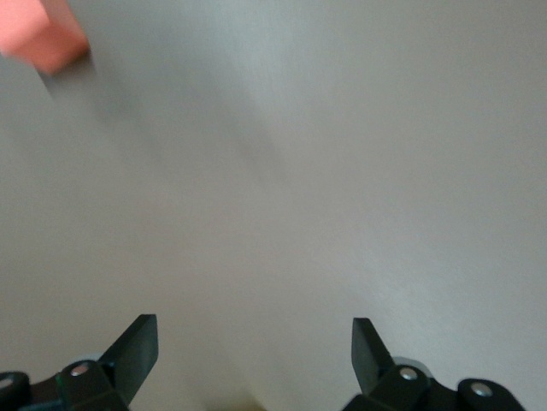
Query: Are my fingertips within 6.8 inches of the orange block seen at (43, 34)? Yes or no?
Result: No.
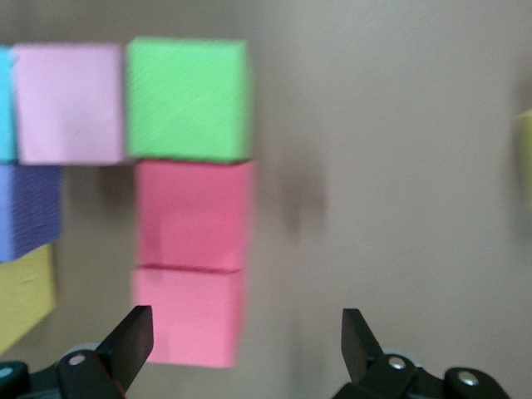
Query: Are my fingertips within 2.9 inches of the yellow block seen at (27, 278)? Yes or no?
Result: No.
